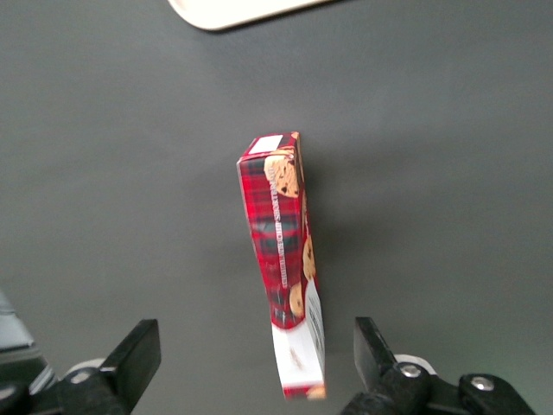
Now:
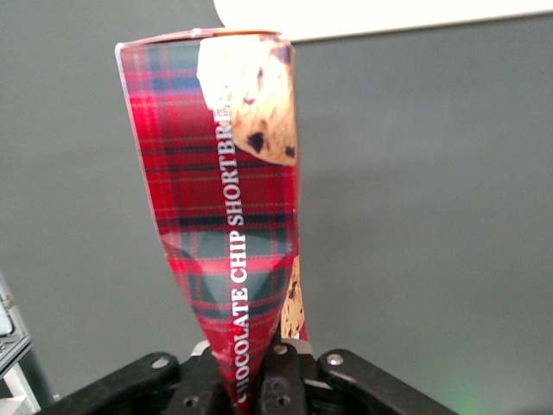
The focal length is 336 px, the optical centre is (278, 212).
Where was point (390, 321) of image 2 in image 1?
[403, 319]
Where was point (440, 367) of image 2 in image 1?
[463, 366]
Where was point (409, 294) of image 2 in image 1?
[422, 291]
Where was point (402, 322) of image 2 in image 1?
[417, 321]
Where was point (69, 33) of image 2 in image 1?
[56, 57]
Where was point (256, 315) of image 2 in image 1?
moved
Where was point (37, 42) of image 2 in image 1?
[29, 69]
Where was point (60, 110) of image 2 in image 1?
[56, 130]
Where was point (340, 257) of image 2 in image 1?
[344, 256]
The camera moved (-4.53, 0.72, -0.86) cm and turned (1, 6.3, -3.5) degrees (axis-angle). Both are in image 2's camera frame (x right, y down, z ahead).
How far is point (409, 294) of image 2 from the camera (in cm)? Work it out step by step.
Same point in image 1: (422, 291)
Lens distortion: small
With the camera's turn undone = (422, 291) rotated by (-1, -6.3, 3.5) degrees = (376, 301)
Parallax in x = 376 - 409 = -33 px
Pixels from centre = 376 - 278 = 98 px
Depth = (focal length * move right - pixels from centre * move ahead) / parallax = (336 * (-4.53) - 98 * (-0.86)) / (-33) = (-1522.08 - (-84.28)) / (-33) = -1437.8 / (-33) = 43.6 cm
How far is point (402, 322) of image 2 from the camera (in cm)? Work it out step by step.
Same point in image 1: (417, 321)
Lens distortion: small
With the camera's turn undone = (417, 321) rotated by (-1, -6.3, 3.5) degrees = (369, 330)
Parallax in x = 369 - 402 = -33 px
Pixels from centre = 369 - 278 = 91 px
Depth = (focal length * move right - pixels from centre * move ahead) / parallax = (336 * (-4.53) - 91 * (-0.86)) / (-33) = (-1522.08 - (-78.26)) / (-33) = -1443.82 / (-33) = 43.8 cm
